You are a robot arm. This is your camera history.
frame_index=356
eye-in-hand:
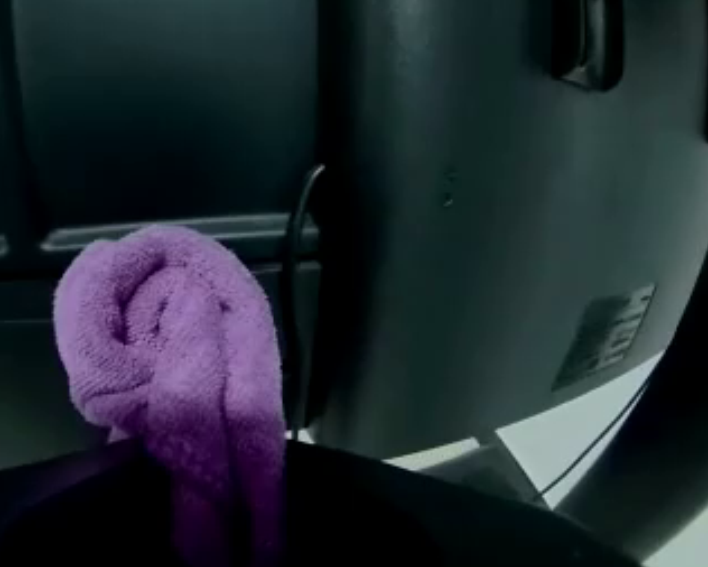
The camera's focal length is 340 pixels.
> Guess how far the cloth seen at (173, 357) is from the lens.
0.076 m
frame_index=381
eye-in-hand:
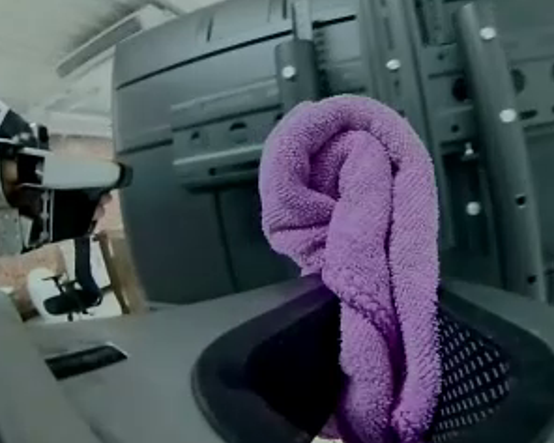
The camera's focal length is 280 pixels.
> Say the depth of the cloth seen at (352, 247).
0.093 m
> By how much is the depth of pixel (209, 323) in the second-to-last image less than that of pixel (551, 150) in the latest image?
0.170 m
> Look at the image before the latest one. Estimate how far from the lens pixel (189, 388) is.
0.074 m
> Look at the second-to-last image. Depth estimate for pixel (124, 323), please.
0.076 m
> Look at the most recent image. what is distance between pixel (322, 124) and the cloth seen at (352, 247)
0.043 m
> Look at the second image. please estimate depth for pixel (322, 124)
0.092 m
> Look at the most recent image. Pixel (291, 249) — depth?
0.108 m
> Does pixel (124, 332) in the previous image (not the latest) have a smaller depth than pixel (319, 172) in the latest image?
yes
